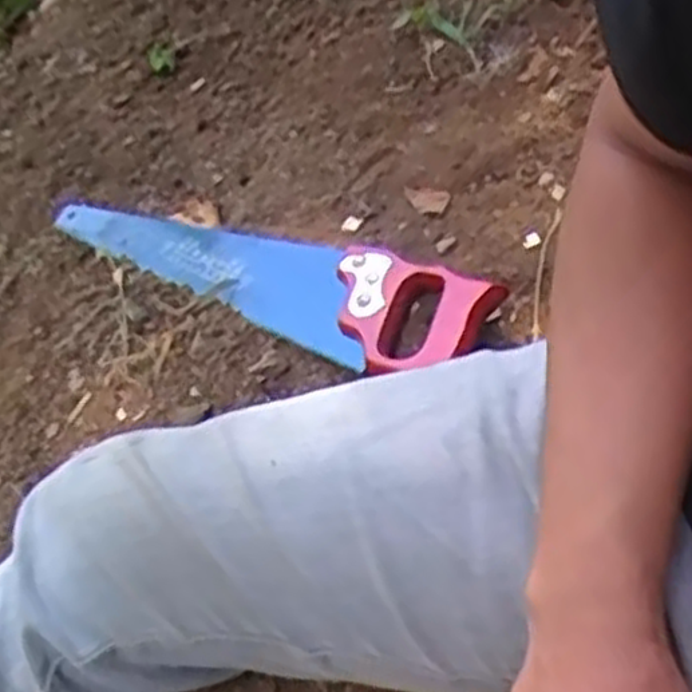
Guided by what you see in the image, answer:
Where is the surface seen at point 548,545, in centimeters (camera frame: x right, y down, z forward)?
(8.2, 8.1, 39.9)

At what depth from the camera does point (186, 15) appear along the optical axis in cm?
110.8

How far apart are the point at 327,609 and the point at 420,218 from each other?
381 mm

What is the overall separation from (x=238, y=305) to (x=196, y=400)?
3.33 inches

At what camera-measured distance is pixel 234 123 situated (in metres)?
0.947

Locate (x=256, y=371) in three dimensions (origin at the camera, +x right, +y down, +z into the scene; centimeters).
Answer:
(-6.4, 1.8, 70.9)

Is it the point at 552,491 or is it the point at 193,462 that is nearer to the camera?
the point at 552,491

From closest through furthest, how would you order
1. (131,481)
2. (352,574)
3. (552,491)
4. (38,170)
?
(552,491) < (352,574) < (131,481) < (38,170)

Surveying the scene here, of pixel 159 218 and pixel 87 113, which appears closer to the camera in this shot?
pixel 159 218

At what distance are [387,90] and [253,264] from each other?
20.9 centimetres

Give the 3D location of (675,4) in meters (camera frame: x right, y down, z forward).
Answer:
(0.115, -0.119, 0.354)

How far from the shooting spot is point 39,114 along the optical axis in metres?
1.091

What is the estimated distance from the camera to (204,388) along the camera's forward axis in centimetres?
72.3

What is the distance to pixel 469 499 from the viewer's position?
0.453 meters

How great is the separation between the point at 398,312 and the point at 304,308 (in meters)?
0.082

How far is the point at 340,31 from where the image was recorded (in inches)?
37.82

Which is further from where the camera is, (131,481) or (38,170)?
(38,170)

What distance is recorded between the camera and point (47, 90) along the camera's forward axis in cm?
112.5

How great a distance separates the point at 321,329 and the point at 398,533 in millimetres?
275

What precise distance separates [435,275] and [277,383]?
0.435 ft

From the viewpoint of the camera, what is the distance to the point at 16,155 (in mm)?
1068

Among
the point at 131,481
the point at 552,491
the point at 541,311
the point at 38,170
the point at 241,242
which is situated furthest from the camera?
the point at 38,170

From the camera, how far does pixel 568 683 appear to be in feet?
1.215
